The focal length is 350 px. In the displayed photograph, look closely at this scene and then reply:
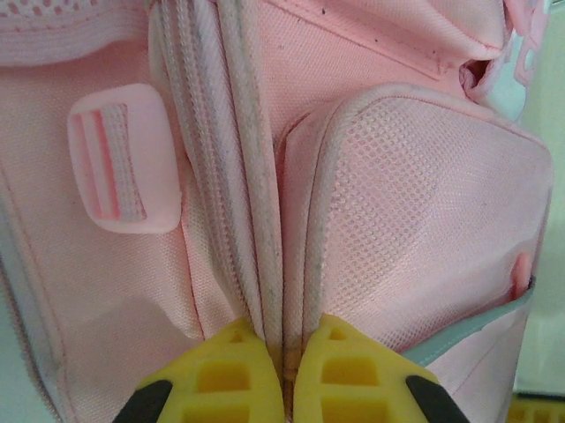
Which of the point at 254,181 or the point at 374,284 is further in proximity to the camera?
the point at 374,284

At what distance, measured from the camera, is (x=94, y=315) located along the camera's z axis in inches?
4.42

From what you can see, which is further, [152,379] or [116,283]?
[116,283]

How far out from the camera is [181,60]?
0.078 meters

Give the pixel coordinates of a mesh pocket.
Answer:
[415, 221]

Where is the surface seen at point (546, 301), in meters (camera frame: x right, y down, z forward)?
(0.452, 0.159, 0.589)

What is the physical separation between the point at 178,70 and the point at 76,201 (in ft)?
0.180

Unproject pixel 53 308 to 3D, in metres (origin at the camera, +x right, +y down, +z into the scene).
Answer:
(-0.071, 0.031, 0.106)

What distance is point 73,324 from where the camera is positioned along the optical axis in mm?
110

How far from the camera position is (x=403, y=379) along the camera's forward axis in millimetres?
62

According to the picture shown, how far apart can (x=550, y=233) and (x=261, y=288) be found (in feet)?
2.221

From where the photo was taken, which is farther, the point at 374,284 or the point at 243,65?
the point at 374,284

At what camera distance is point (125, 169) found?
0.094 meters

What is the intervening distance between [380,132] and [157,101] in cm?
6.2

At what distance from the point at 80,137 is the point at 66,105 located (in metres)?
0.016

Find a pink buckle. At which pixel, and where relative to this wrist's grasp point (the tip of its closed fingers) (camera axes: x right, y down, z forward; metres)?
[124,159], offset (-0.045, -0.048, 0.000)

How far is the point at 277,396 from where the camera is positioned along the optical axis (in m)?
0.058

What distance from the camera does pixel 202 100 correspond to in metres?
0.079

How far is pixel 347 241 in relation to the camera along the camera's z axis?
0.097m
